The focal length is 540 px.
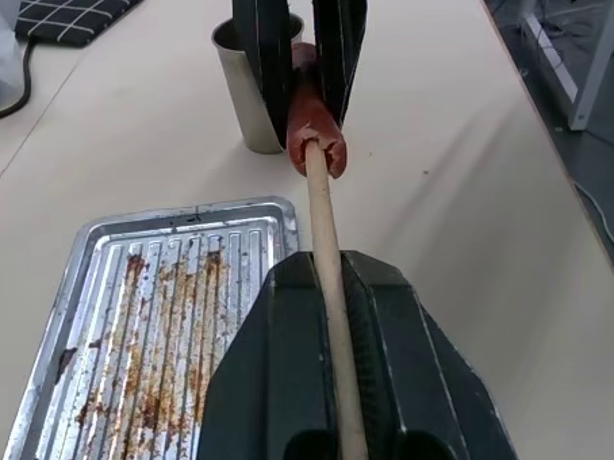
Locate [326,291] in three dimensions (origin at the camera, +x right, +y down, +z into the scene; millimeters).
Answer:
(3, 10, 85)

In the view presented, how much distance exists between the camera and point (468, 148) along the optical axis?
36.9 cm

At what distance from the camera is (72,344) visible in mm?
275

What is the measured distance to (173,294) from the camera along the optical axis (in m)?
0.294

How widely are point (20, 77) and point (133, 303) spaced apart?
12.68 inches

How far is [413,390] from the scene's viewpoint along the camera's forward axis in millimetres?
62

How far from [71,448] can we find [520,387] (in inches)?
8.07

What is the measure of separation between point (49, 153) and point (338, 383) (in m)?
0.424

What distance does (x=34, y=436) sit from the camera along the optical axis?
239 millimetres

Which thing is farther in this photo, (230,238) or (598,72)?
(598,72)

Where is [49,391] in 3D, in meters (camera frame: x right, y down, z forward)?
(-0.127, 0.080, 0.255)

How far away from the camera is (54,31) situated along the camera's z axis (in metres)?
0.586

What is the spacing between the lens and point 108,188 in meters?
0.381

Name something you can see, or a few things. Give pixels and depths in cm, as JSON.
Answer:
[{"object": "wooden skewer", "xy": [326, 236], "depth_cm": 9.8}]

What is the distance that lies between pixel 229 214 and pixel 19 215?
162 mm

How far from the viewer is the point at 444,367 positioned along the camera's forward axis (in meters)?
0.066

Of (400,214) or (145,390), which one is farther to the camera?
(400,214)
